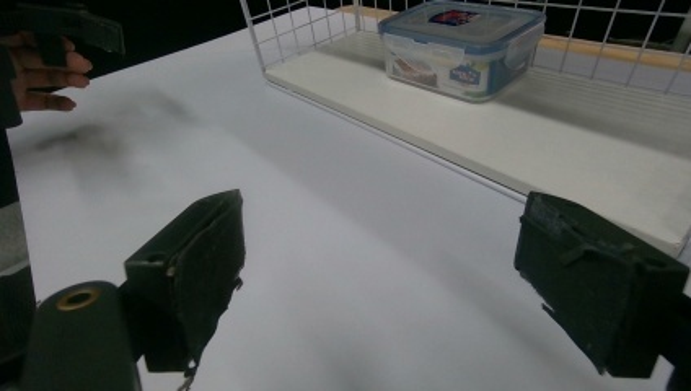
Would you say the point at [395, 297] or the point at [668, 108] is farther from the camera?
point at [668, 108]
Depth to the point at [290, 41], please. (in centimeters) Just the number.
53
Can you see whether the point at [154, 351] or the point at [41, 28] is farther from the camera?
point at [41, 28]
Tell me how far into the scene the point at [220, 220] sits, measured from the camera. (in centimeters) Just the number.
8
